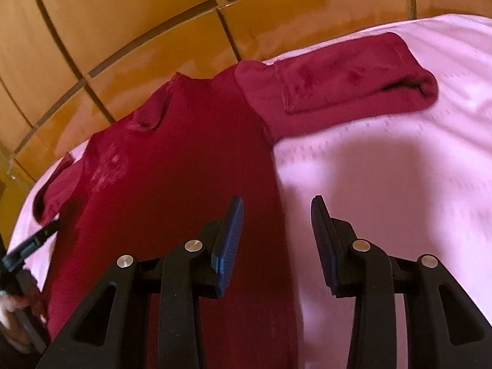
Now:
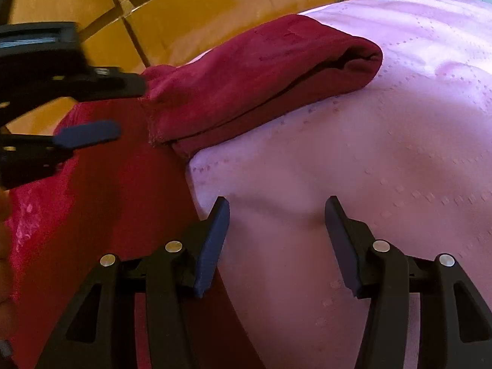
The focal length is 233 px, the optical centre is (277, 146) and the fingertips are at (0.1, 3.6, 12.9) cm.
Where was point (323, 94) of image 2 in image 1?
[381, 110]
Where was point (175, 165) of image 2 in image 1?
[263, 146]
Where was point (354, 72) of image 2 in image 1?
[411, 96]
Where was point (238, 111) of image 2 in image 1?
[317, 112]
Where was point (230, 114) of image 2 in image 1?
[311, 113]
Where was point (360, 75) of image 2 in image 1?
[416, 100]
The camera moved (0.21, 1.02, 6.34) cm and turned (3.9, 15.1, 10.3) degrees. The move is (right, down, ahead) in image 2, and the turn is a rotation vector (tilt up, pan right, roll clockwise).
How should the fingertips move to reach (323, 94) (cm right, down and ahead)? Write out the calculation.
Match in image 1: (381, 110)
Lens distortion: too large to triangulate
Depth ~ 16.8 cm
Right of the camera ~ 3.4 cm
Down from the camera ~ -3.9 cm
Offset = (right, down, depth) - fingertips = (3.4, -3.9, 16.8) - (0.1, 3.6, 12.9) = (3.3, -7.5, 3.9) cm
Would the fingertips close on that exact spot? no
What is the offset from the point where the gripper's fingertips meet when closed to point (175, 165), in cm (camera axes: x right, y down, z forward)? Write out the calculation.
Match in image 1: (263, 146)
Lens distortion: too large to triangulate
Depth ~ 15.1 cm
Right of the camera ~ -7.1 cm
Down from the camera ~ 1.3 cm
Offset = (right, down, depth) - fingertips = (-7.1, 1.3, 15.1) - (0.1, 3.6, 12.9) = (-7.2, -2.3, 2.2) cm
Would the fingertips close on that exact spot? no
